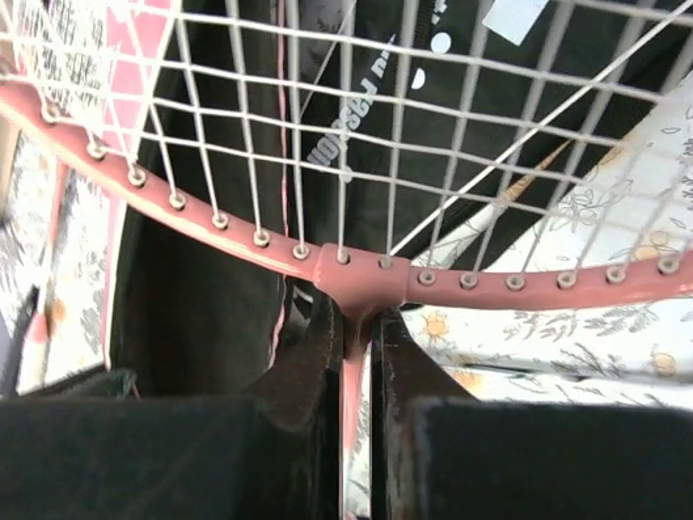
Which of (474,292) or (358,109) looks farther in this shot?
(358,109)

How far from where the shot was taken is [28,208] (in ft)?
2.008

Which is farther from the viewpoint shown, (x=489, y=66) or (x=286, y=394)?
(x=489, y=66)

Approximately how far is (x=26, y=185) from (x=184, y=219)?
590 mm

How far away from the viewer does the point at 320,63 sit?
34.0 centimetres

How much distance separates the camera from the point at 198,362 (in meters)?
0.339

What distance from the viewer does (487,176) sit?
293 mm

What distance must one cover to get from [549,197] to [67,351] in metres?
0.596

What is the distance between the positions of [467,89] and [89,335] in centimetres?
51.9

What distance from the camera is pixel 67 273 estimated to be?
1.956 ft

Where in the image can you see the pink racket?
[501,280]

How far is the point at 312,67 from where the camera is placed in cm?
34.5

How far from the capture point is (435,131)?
30.3 cm

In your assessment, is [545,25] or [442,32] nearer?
[545,25]

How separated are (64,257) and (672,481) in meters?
0.657

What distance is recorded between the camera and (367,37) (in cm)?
31.2

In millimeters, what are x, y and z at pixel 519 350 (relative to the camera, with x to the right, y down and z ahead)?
(108, 56, 320)

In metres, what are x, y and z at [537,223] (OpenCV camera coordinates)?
(0.112, -0.022, 0.296)
